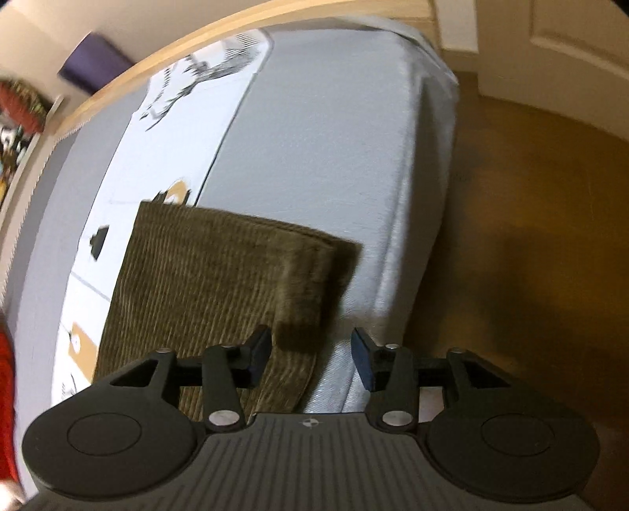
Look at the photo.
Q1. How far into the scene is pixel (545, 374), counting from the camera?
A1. approximately 14.5 inches

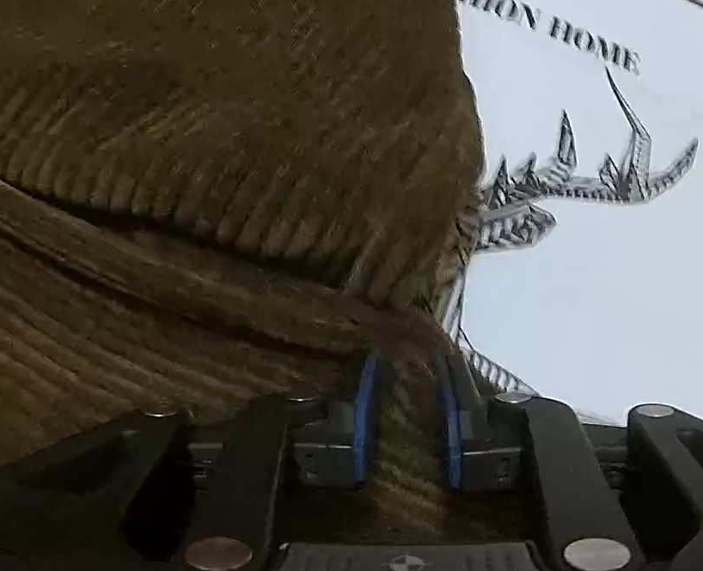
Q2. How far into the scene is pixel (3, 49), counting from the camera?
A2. approximately 7.9 inches

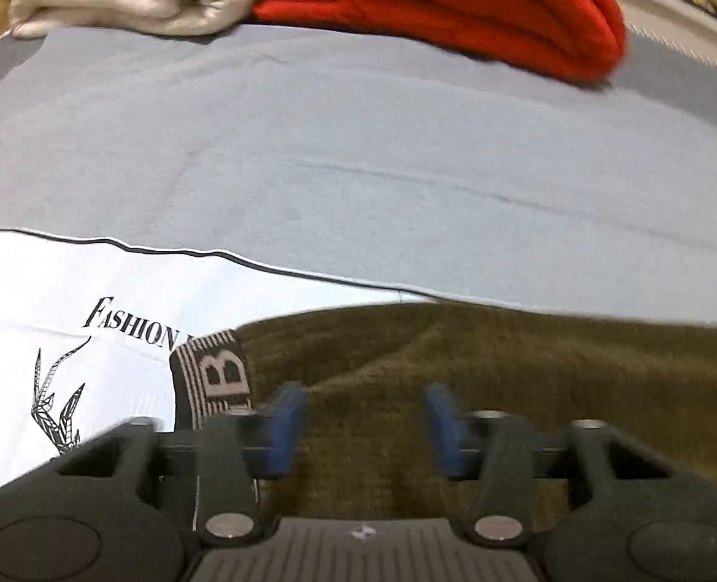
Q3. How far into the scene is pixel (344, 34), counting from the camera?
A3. approximately 24.2 inches

